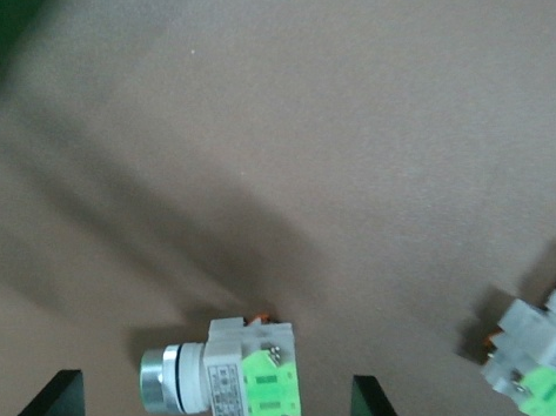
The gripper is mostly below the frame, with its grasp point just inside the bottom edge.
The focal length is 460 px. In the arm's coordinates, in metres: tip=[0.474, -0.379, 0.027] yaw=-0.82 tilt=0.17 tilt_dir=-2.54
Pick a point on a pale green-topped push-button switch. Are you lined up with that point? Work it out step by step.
Pale green-topped push-button switch: at (220, 382)
Spot straight below the gripper: (220, 386)
Gap right in the image ≈ 0.000 m
Gap up in the image ≈ 0.001 m
Image right, in the arm's axes = (cos(yaw), sin(yaw)) = (cos(-0.82), sin(-0.82)) = (0.682, -0.731)
Image up, in the arm's axes = (-sin(yaw), cos(yaw)) = (0.731, 0.682)
Move = gap right * image right + gap up * image up = 0.000 * (0.682, -0.731) + 0.001 * (0.731, 0.682) = (0.001, 0.001) m
Target = tip + move = (0.474, -0.379) + (0.001, 0.001) = (0.475, -0.378) m
Distance to move = sqrt(0.001^2 + 0.001^2) = 0.001 m
Lined up (within 0.02 m)? 0.001 < 0.02, so yes
